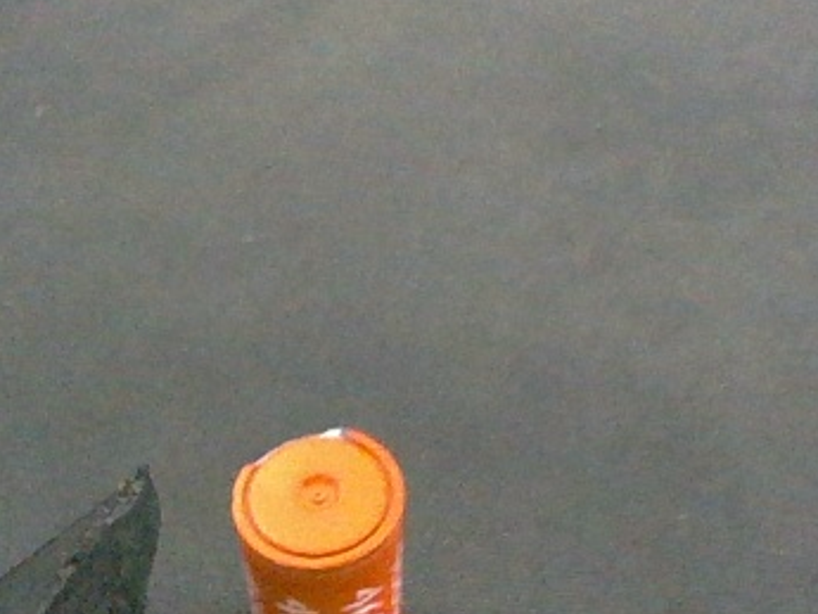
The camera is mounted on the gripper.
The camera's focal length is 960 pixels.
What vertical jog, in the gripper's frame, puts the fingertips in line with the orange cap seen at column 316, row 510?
10.3 centimeters down
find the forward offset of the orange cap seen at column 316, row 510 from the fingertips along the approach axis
~11.2 centimeters
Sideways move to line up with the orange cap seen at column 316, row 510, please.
4.1 centimeters to the left
